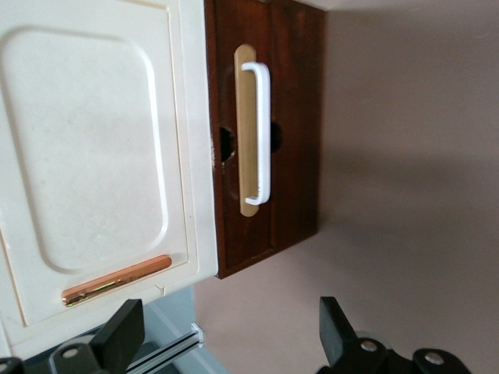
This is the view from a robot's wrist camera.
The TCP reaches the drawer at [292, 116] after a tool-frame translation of seven centimetres to the right, eleven centimetres up and twenty-seven centimetres forward.
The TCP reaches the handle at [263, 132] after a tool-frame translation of three centimetres to the right, nine centimetres up and twenty centimetres forward.
